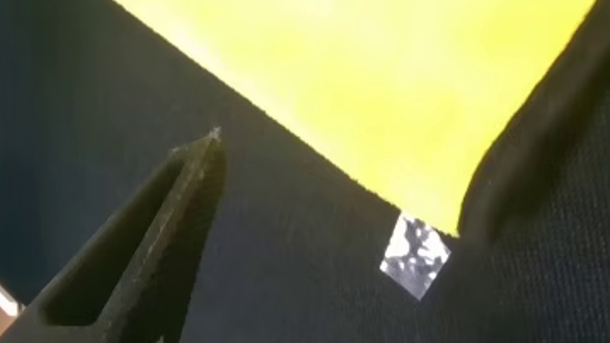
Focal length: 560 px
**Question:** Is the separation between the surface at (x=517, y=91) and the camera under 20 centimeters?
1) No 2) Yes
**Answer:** 2

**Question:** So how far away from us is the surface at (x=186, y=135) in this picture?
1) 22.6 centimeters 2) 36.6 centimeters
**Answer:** 1

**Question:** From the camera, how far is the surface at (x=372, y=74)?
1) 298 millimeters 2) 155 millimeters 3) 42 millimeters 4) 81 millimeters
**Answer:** 2

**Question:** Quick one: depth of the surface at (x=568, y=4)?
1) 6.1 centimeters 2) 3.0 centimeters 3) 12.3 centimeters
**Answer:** 3

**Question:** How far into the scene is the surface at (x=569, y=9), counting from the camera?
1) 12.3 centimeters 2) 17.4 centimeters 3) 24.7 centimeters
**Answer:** 1

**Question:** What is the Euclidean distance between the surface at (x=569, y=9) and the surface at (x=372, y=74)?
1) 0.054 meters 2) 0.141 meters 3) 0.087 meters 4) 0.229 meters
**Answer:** 1

